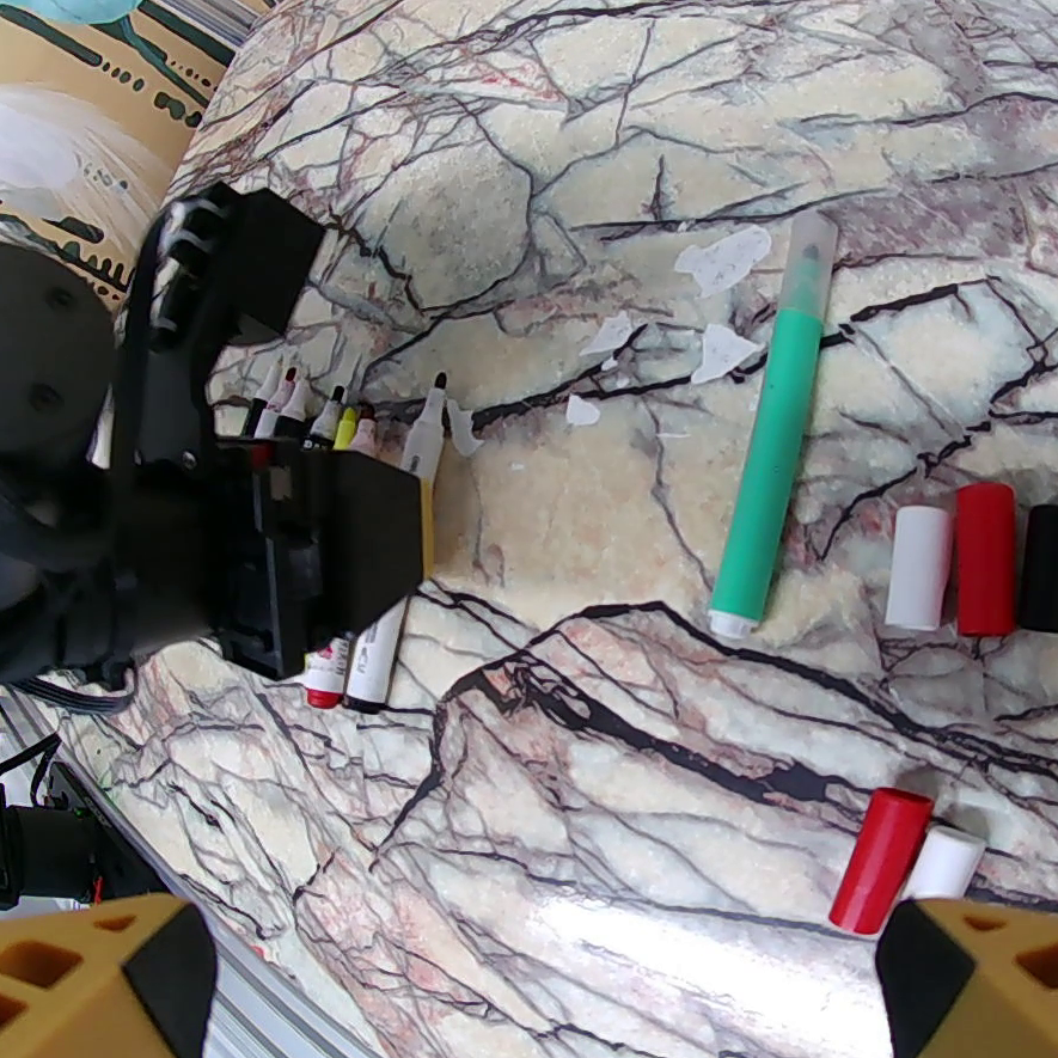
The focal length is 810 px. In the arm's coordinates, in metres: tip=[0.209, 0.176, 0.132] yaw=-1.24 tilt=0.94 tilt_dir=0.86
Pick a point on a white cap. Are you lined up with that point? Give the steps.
White cap: at (949, 863)
Spot straight below the gripper: (851, 799)
Gap right in the picture ≈ 0.029 m
Gap up in the picture ≈ -0.017 m
Picture right, in the arm's axes = (cos(yaw), sin(yaw)) = (cos(-1.24), sin(-1.24)) = (0.325, -0.946)
Picture up, in the arm's axes = (-sin(yaw), cos(yaw)) = (0.946, 0.325)
Move = gap right × picture right + gap up × picture up = 0.029 × (0.325, -0.946) + (-0.017) × (0.946, 0.325) = (-0.007, -0.033) m
Goal = tip + move = (0.209, 0.176) + (-0.007, -0.033) = (0.202, 0.143) m
Distance to move = √((-0.007)² + (-0.033)²) = 0.034 m
Lined up (within 0.02 m)? 0.034 ≥ 0.02, so no
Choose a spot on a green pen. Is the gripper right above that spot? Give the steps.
Green pen: at (778, 457)
Spot straight below the gripper: (851, 799)
Gap right in the picture ≈ -0.013 m
Gap up in the picture ≈ 0.098 m
Picture right, in the arm's axes = (cos(yaw), sin(yaw)) = (cos(-1.24), sin(-1.24)) = (0.325, -0.946)
Picture up, in the arm's axes = (-sin(yaw), cos(yaw)) = (0.946, 0.325)
Move = gap right × picture right + gap up × picture up = -0.013 × (0.325, -0.946) + 0.098 × (0.946, 0.325) = (0.088, 0.044) m
Goal = tip + move = (0.209, 0.176) + (0.088, 0.044) = (0.297, 0.220) m
Distance to move = √(0.088² + 0.044²) = 0.098 m
Lined up (within 0.02 m)? 0.098 ≥ 0.02, so no
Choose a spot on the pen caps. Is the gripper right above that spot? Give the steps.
Pen caps: at (985, 558)
Spot straight below the gripper: (851, 799)
Gap right in the picture ≈ 0.043 m
Gap up in the picture ≈ 0.057 m
Picture right, in the arm's axes = (cos(yaw), sin(yaw)) = (cos(-1.24), sin(-1.24)) = (0.325, -0.946)
Picture up, in the arm's axes = (-sin(yaw), cos(yaw)) = (0.946, 0.325)
Move = gap right × picture right + gap up × picture up = 0.043 × (0.325, -0.946) + 0.057 × (0.946, 0.325) = (0.068, -0.022) m
Goal = tip + move = (0.209, 0.176) + (0.068, -0.022) = (0.277, 0.154) m
Distance to move = √(0.068² + (-0.022)²) = 0.071 m
Lined up (within 0.02 m)? 0.071 ≥ 0.02, so no
